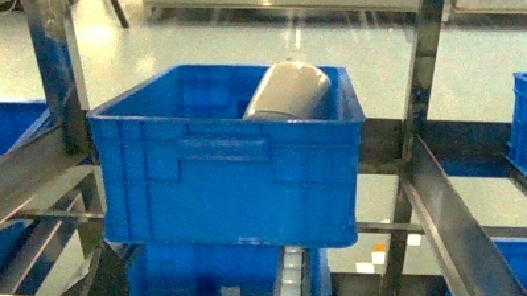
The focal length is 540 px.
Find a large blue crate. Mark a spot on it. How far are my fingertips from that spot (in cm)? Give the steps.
Where the fingertips would meet: pixel (351, 277), depth ≈ 10.0 cm
Large blue crate: pixel (196, 175), depth ≈ 62.7 cm
Forward = object depth - fingertip depth = 62.7 - 10.0 = 52.7 cm
Right of the fingertips ≈ -13.6 cm
Down from the fingertips ≈ -0.1 cm
Distance = √(forward² + right² + down²) = √(52.7² + (-13.6)² + (-0.1)²) = 54.4 cm
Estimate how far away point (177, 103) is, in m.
0.964
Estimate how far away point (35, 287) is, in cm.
97.5
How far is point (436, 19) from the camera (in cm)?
90.7
